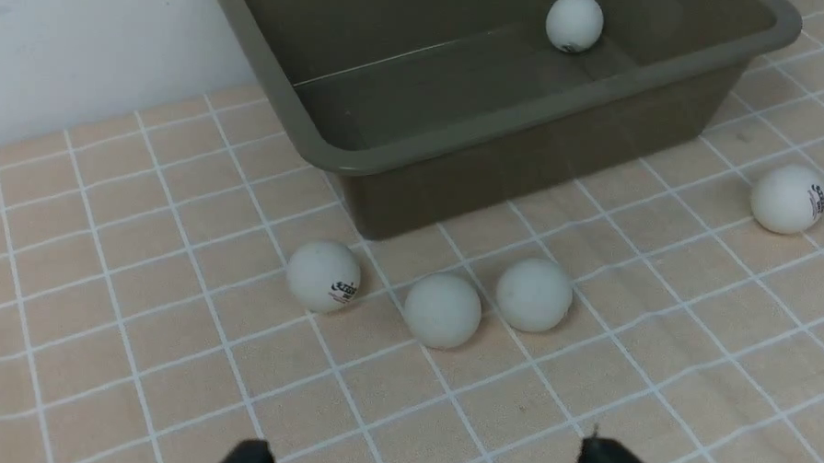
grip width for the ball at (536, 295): 4 cm
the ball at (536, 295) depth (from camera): 42 cm
